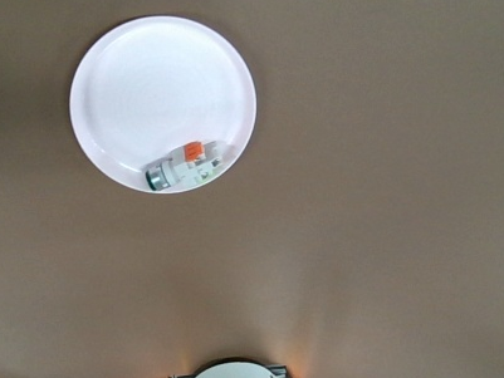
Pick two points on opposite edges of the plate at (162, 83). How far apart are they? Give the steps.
Real span: about 18.5 cm
Edges: (71, 104), (255, 104)
Span in the image = 255 - 71 = 184 px
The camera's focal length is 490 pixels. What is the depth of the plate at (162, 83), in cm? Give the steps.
Distance from the camera = focal length * real span / span in the image = 490 * 18.5 / 184 = 49.3 cm
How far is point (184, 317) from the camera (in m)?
0.69
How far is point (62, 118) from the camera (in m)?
0.50
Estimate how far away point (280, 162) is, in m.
0.56
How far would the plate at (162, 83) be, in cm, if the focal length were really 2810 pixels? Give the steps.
Distance from the camera = focal length * real span / span in the image = 2810 * 18.5 / 184 = 282.5 cm
